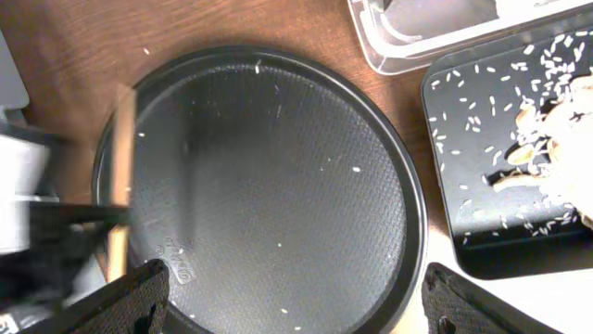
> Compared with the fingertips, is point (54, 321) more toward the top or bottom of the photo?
bottom
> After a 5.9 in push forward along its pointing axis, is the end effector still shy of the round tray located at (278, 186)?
yes
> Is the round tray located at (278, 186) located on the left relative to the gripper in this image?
yes
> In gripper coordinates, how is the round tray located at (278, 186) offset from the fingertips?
left by 0.7 in, down by 3.0 in, forward by 8.0 in
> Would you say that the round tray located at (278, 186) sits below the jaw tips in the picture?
no
